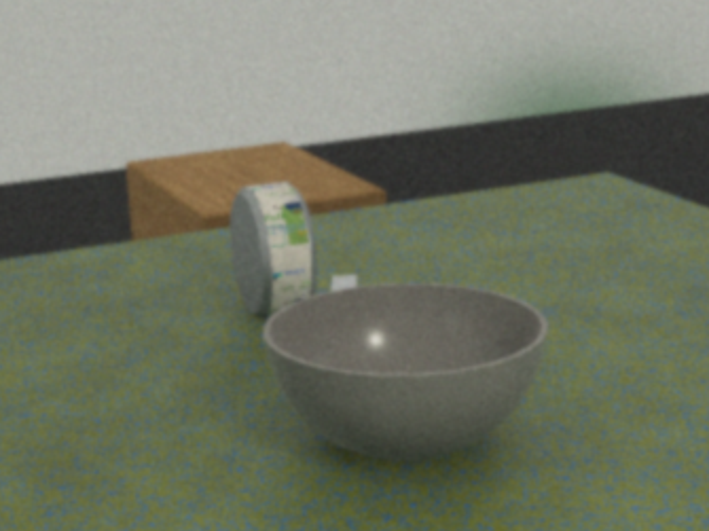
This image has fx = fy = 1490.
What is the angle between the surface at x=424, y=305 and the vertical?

About 11°

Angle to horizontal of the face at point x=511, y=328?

About 76°

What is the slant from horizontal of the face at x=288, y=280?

About 79°

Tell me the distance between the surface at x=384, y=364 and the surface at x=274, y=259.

About 0.133 m

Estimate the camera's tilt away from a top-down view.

About 73°

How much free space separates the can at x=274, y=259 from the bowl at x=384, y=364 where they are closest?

About 0.110 m

